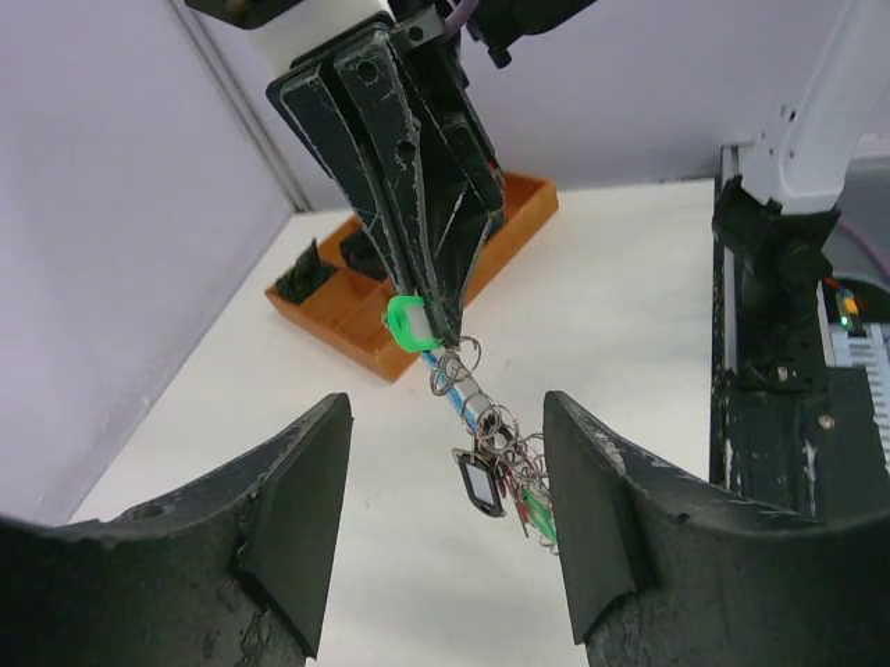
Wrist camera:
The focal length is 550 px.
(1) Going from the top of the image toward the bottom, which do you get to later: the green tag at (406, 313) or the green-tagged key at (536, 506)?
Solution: the green-tagged key
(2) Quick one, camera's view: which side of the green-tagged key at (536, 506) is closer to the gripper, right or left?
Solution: left
